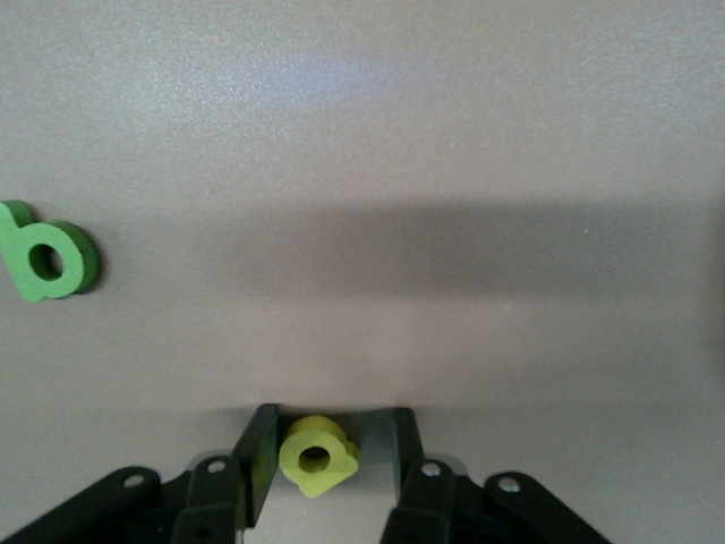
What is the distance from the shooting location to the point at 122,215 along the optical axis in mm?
139

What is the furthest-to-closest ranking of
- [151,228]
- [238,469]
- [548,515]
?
[151,228] > [238,469] > [548,515]

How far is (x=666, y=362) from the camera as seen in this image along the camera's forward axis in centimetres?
14.7

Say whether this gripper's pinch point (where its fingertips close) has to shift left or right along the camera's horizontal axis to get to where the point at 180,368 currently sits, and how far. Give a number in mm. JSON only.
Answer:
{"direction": "left", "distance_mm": 53}

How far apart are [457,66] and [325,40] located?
0.039m

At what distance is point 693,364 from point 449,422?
8.5cm

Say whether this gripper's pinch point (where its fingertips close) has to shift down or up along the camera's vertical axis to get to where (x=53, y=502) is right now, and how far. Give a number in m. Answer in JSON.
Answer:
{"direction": "down", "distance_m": 0.027}

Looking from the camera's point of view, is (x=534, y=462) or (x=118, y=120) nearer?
(x=118, y=120)

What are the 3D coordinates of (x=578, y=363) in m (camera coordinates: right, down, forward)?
(0.072, 0.030, 0.148)

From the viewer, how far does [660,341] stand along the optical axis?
0.146 metres

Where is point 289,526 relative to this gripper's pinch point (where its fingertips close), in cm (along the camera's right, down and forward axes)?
(-1.8, 3.7, 0.2)

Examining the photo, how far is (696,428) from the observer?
0.153 m

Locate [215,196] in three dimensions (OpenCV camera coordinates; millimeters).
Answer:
(-47, -24, 137)

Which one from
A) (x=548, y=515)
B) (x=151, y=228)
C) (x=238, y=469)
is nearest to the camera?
(x=548, y=515)

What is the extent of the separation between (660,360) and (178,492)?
155mm

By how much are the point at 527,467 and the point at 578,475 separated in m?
0.019

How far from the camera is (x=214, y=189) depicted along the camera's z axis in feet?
0.447

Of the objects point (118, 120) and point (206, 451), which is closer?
point (118, 120)

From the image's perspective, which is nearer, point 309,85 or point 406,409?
point 309,85

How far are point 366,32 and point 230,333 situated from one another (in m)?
0.103

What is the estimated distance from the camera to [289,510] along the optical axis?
164 millimetres

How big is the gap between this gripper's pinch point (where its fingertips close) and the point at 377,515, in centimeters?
3.5

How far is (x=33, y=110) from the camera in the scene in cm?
13.1

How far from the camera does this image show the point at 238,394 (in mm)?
153

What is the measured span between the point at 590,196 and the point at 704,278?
4.7 cm

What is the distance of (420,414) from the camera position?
0.154 meters

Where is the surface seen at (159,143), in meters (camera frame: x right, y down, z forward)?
(-0.063, -0.040, 0.133)
